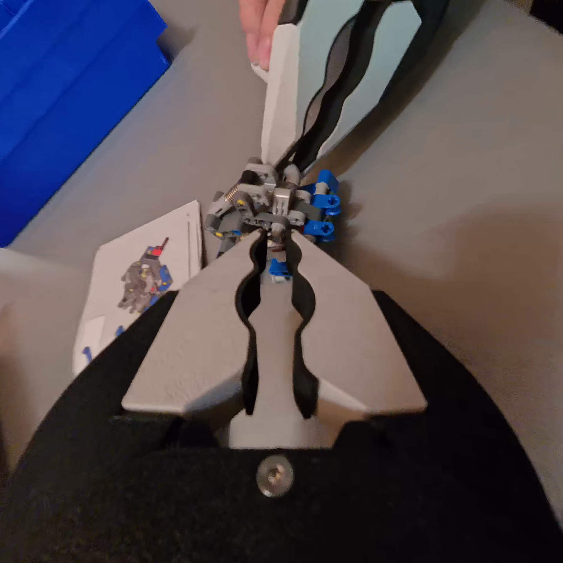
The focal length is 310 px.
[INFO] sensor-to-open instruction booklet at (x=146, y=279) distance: 22.4 cm
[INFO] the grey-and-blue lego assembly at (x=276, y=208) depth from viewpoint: 14.3 cm
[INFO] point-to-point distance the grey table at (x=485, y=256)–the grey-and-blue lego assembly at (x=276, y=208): 10.5 cm
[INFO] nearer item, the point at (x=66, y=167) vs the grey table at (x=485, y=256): the grey table at (x=485, y=256)
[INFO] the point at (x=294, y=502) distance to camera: 4.9 cm
